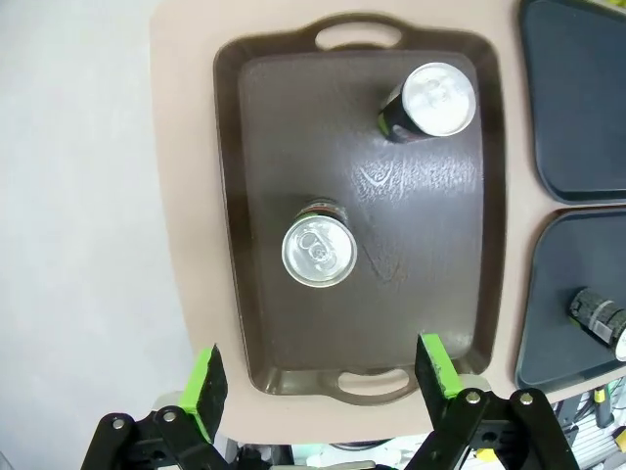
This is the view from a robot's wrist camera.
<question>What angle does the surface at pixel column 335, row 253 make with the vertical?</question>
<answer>86 degrees</answer>
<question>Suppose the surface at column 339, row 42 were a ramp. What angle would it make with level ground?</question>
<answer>25 degrees</answer>
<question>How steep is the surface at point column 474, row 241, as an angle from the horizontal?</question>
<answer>0 degrees</answer>
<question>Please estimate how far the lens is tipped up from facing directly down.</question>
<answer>13 degrees</answer>
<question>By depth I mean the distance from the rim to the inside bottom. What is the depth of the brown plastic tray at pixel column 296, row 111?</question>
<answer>0.022 m</answer>
